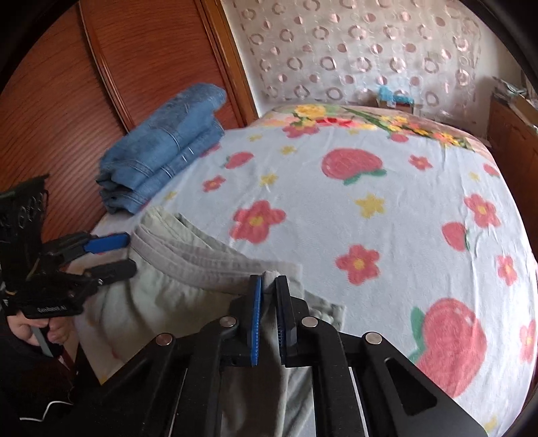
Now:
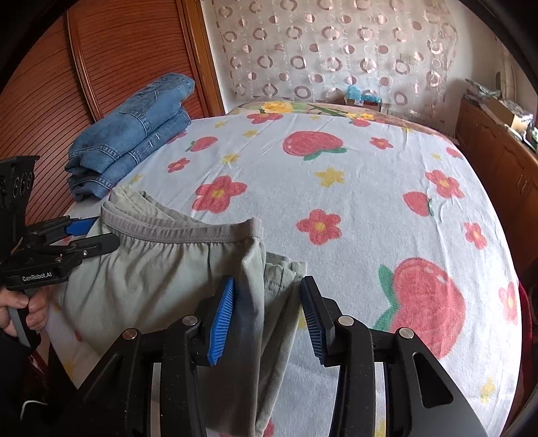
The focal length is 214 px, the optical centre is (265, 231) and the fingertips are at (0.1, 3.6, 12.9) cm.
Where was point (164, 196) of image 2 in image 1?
[200, 219]
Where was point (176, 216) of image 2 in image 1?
[214, 245]
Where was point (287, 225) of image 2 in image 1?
[326, 261]
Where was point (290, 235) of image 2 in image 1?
[328, 273]
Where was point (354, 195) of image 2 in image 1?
[393, 227]
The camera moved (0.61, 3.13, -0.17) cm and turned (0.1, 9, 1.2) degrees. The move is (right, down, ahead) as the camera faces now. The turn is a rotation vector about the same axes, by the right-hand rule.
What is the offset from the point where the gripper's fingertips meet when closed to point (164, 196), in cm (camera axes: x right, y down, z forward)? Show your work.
In image 1: (200, 219)
Lens distortion: too large to triangulate
Depth by eye ≈ 22.9 cm
Right of the camera ≈ -12.0 cm
Down from the camera ≈ -4.2 cm
From the fingertips = (right, down, depth) - fingertips = (-12.0, -4.2, 22.9) - (0.1, 3.6, 12.9) = (-12.1, -7.8, 10.0) cm
Between the fingers? no
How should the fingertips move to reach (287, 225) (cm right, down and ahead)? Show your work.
In image 1: (326, 261)
Lens distortion: small
With the camera's turn undone = (326, 261) rotated by (-0.1, -9, -1.2) degrees = (292, 260)
Disparity in y = 260 - 225 = 35 px
Pixels from centre = 260 - 231 = 29 px
Depth = (focal length × move down - pixels from centre × move ahead) / disparity = (214 × 3.13 - 29 × (-0.17)) / 35 = (669.82 - (-4.93)) / 35 = 674.75 / 35 = 19.3 cm
Right of the camera = (x - centre x) × depth / focal length = (287 - 265) × 19.3 / 214 = 2.0 cm
Down from the camera = (y - centre y) × depth / focal length = (225 - 231) × 19.3 / 214 = -0.5 cm
From the fingertips = (right, down, depth) - fingertips = (2.0, -0.5, 19.3) - (0.1, 3.6, 12.9) = (1.9, -4.1, 6.4) cm
Between the fingers? no
